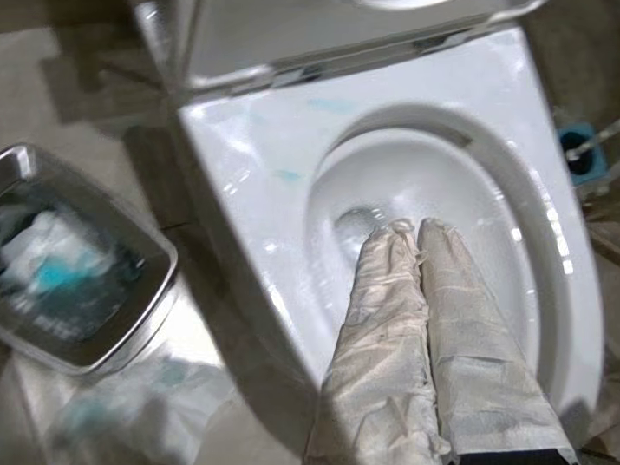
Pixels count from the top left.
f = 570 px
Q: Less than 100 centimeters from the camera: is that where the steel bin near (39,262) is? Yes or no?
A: yes
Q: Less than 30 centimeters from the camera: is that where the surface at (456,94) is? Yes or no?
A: no
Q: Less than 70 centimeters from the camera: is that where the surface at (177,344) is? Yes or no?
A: no
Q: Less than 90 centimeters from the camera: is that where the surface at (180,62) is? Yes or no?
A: yes
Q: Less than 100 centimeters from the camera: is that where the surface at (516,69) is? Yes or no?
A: yes
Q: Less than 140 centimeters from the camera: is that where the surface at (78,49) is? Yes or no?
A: yes
